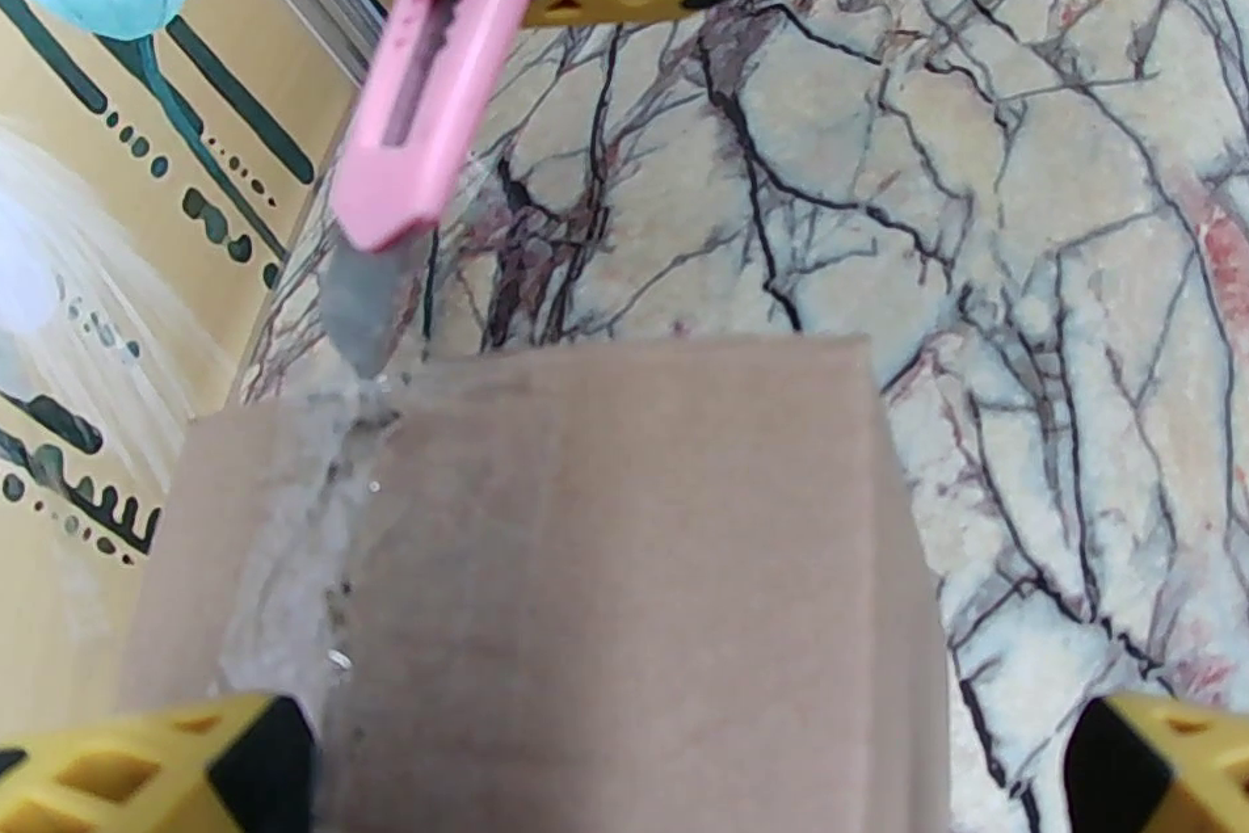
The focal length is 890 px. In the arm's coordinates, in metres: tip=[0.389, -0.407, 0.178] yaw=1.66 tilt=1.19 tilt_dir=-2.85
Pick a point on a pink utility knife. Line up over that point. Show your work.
Pink utility knife: pixel (440, 54)
Where the gripper would land: (648, 727)
Offset right in the image ≈ -0.020 m
Offset up in the image ≈ 0.096 m
Image right, in the arm's axes = (cos(yaw), sin(yaw)) = (cos(1.66), sin(1.66)) = (-0.089, 0.996)
Image up, in the arm's axes = (-sin(yaw), cos(yaw)) = (-0.996, -0.089)
Move = offset right × image right + offset up × image up = -0.020 × (-0.089, 0.996) + 0.096 × (-0.996, -0.089) = (-0.094, -0.028) m
New position = tip + move = (0.389, -0.407) + (-0.094, -0.028) = (0.295, -0.435) m
Distance to move = √((-0.094)² + (-0.028)²) = 0.098 m
Lined up already (within 0.02 m)? 0.098 ≥ 0.02, so no
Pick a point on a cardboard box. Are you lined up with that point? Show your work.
Cardboard box: pixel (633, 720)
Where the gripper would land: (648, 727)
Offset right in the image ≈ 0.003 m
Offset up in the image ≈ -0.001 m
Image right, in the arm's axes = (cos(yaw), sin(yaw)) = (cos(1.66), sin(1.66)) = (-0.089, 0.996)
Image up, in the arm's axes = (-sin(yaw), cos(yaw)) = (-0.996, -0.089)
Move = offset right × image right + offset up × image up = 0.003 × (-0.089, 0.996) + (-0.001) × (-0.996, -0.089) = (0.001, 0.003) m
New position = tip + move = (0.389, -0.407) + (0.001, 0.003) = (0.390, -0.404) m
Distance to move = √(0.001² + 0.003²) = 0.003 m
Lined up (within 0.02 m)? 0.003 < 0.02, so yes
